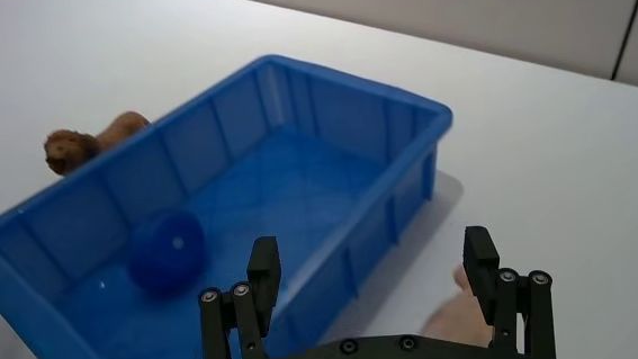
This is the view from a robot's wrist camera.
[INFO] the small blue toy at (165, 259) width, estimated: 4.7 centimeters
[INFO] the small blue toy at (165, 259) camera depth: 27.9 centimeters
